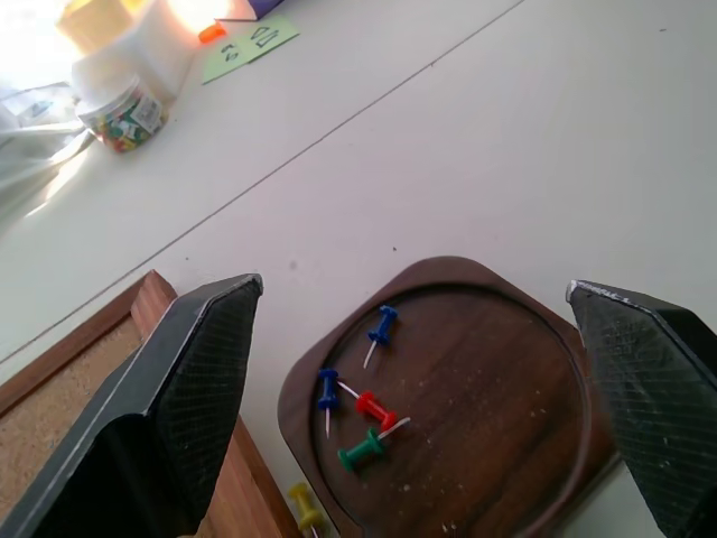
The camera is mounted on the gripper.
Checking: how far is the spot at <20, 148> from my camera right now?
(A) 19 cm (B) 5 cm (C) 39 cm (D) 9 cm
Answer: C
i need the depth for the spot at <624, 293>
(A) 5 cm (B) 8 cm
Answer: B
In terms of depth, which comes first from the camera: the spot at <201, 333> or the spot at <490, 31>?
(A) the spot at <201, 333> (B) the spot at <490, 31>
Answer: A
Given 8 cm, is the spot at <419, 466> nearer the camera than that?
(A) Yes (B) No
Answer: B
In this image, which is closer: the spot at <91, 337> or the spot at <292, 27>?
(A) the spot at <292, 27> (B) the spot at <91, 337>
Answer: B
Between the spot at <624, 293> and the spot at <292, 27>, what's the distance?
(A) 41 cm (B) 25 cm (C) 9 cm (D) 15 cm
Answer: A
